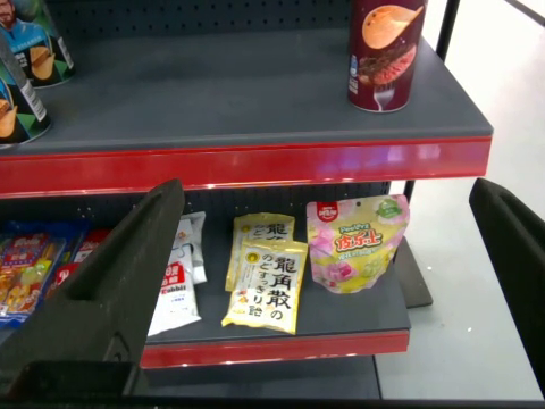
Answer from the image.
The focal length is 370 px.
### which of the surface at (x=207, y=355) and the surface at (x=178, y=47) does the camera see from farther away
The surface at (x=207, y=355) is the more distant one.

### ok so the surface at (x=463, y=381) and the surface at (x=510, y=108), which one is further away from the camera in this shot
My answer is the surface at (x=510, y=108).

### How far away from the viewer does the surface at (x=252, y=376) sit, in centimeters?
The depth is 85 centimetres.

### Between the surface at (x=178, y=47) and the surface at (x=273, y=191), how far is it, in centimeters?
About 37 centimetres.

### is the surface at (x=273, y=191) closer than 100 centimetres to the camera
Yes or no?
yes

